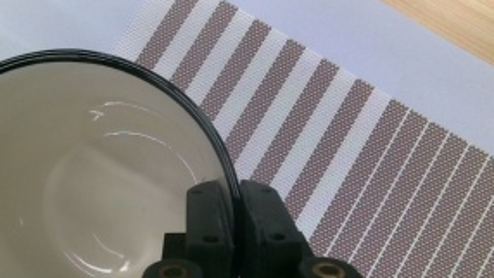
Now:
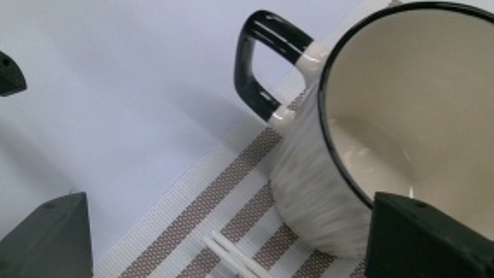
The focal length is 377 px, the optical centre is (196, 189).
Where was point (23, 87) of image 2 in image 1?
moved
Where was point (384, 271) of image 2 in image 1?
on the gripper
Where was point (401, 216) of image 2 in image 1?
on the gripper
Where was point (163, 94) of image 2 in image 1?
out of view
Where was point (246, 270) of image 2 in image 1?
out of view
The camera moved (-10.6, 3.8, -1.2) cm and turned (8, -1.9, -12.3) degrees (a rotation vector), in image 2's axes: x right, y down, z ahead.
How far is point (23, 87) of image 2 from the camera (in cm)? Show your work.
In image 1: it moved, so can't triangulate
Depth by eye ≈ 15.7 cm
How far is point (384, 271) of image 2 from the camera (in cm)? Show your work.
In image 1: it moves with the camera, so can't triangulate
Depth by eye ≈ 8.9 cm
